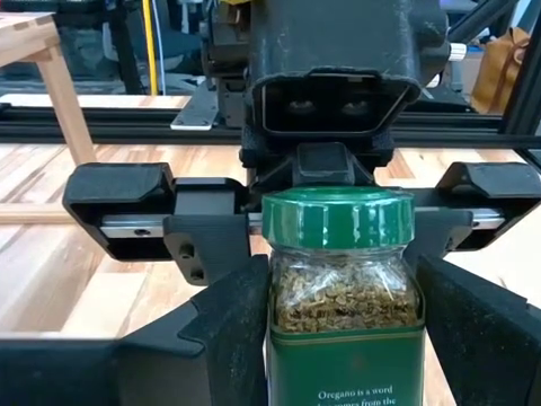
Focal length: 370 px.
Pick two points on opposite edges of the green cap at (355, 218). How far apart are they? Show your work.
Actual size: about 3.9 cm
Endpoints: (263, 218), (413, 218)
Size in the image = 413 - 263 = 150 px
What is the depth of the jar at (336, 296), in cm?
9.4
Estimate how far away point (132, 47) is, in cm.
178.8
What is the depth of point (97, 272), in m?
0.28
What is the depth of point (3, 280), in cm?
27.6
